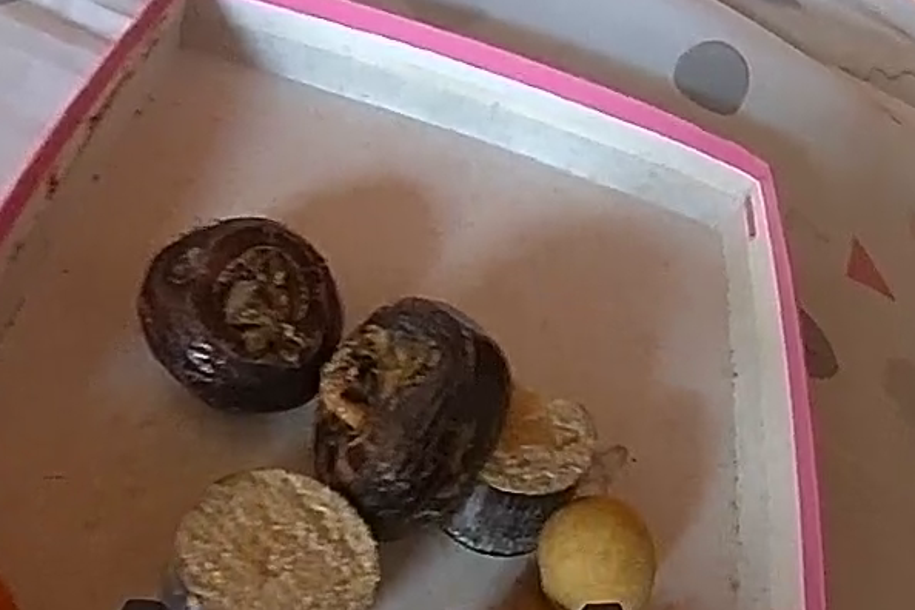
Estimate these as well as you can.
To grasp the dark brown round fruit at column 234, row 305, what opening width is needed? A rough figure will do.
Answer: Approx. 4 cm
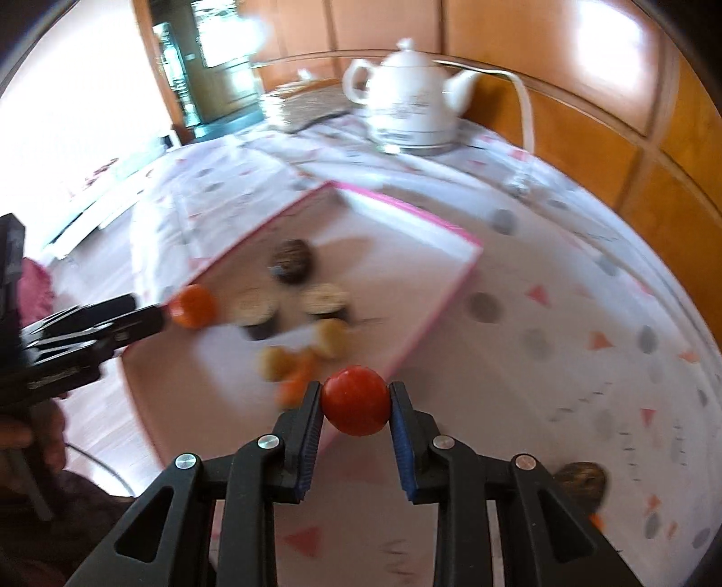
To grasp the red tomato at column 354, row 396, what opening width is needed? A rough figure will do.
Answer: Approx. 3 cm
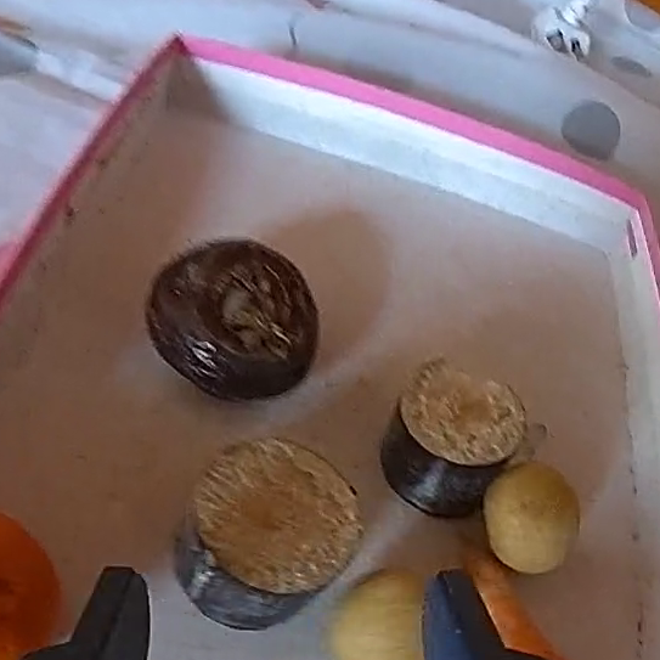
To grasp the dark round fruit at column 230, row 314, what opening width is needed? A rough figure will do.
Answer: Approx. 4 cm
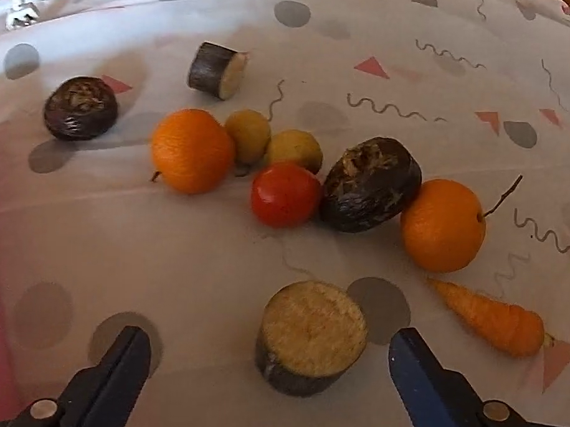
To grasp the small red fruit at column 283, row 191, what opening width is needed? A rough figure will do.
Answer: Approx. 3 cm
